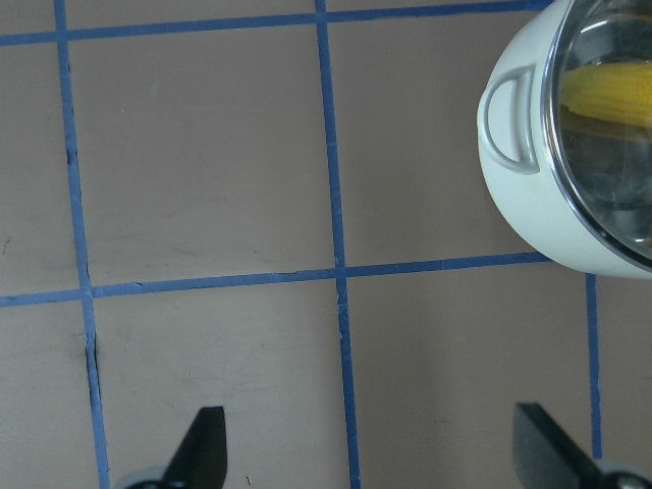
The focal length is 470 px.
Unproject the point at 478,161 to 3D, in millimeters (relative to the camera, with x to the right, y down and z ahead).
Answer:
(139, -78, 444)

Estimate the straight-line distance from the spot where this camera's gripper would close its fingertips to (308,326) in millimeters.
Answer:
289

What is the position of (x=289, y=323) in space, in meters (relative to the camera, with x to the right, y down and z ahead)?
(-0.039, 0.075, 0.446)

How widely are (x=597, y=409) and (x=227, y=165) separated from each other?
1.396ft

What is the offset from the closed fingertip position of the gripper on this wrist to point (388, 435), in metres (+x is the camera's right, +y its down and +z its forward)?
(0.044, 0.126, 0.292)

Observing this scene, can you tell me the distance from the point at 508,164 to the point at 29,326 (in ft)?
1.45

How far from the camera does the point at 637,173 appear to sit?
1.314 ft

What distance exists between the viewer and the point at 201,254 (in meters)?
0.44

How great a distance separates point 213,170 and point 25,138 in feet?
0.57

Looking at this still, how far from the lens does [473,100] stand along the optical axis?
1.448 ft

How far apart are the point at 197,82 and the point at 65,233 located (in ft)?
0.61

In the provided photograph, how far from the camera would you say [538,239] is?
383mm

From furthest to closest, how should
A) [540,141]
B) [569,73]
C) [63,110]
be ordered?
[63,110] > [569,73] > [540,141]

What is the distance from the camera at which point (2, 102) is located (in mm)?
431

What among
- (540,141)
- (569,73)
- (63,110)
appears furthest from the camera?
(63,110)

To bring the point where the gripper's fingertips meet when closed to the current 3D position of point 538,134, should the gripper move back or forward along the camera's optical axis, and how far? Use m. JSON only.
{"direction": "forward", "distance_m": 0.151}

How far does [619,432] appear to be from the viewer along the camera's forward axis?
45.8cm

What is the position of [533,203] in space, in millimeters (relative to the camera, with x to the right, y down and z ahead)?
(150, -30, 349)

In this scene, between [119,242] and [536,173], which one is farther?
[119,242]

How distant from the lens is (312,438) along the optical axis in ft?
1.48

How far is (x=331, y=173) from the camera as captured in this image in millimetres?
441

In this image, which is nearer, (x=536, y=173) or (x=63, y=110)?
(x=536, y=173)

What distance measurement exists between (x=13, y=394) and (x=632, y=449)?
23.53 inches

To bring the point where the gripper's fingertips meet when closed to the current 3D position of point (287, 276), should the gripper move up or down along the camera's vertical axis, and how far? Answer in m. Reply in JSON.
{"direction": "up", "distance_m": 0.027}

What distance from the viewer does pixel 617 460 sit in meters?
0.46

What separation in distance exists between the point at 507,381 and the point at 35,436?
0.45 meters

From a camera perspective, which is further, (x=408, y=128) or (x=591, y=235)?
(x=408, y=128)
